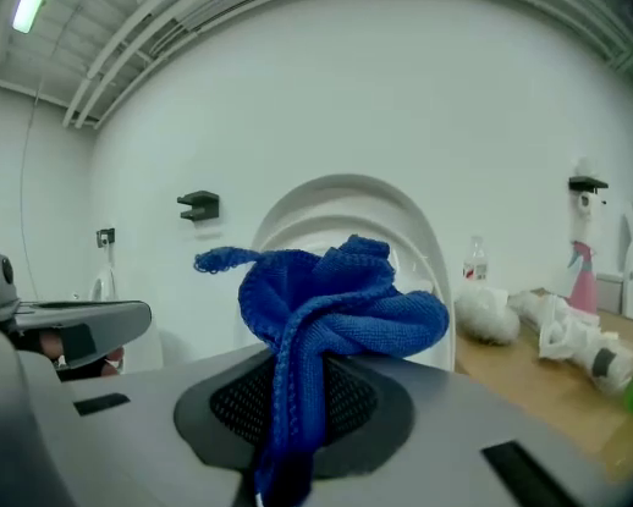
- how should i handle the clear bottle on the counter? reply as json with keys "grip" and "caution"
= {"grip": "hold it gently around the middle and keep it upright", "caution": "don't squeeze hard, thin plastic can crumple"}
- How far into the scene is the blue cloth at x=330, y=301, counting from the camera? Measure in m. A rough figure will do. Leave out the unit.
= 0.09
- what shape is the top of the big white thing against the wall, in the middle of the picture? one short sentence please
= its top is a smooth rounded arch.
- Please tell me whether the spot at x=325, y=364 or the spot at x=405, y=244 is farther from the camera.
= spot at x=405, y=244
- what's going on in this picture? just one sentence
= a gripper is holding a bunched-up blue knitted cloth in front of a raised white toilet seat or lid, with a white wall behind and a wooden counter with bottles and other stuff on the right.
